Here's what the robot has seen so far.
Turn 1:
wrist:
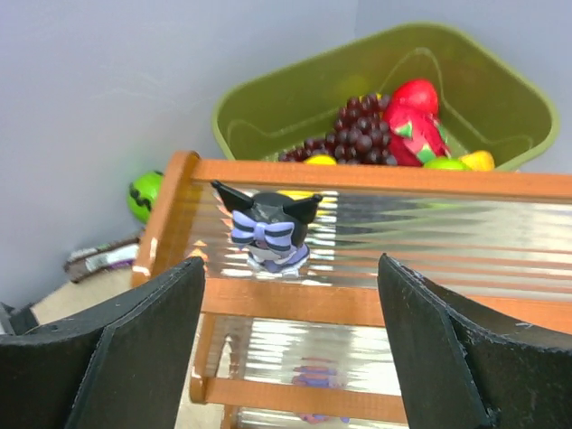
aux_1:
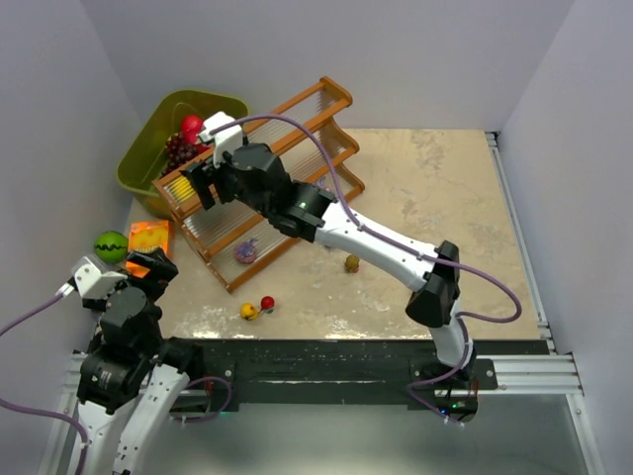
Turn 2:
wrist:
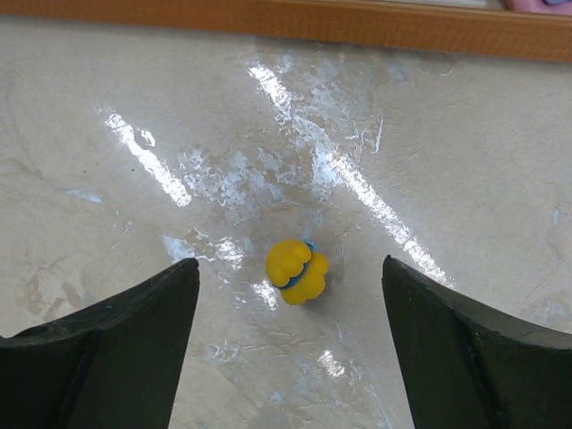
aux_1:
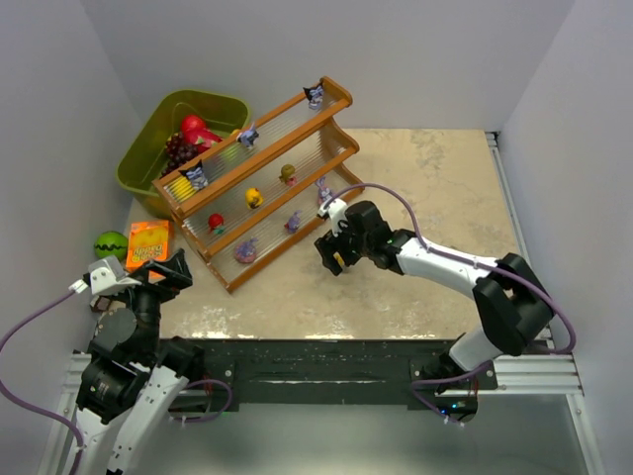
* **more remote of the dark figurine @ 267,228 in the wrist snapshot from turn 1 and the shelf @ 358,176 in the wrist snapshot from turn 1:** the shelf
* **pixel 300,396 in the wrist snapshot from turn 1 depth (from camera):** 0.28 m
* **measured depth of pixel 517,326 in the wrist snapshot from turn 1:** 0.07 m
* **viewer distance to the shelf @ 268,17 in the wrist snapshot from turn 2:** 0.19 m
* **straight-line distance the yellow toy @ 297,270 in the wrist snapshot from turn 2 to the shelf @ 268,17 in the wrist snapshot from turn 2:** 0.13 m
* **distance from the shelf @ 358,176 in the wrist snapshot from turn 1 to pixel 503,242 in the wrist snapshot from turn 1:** 0.09 m
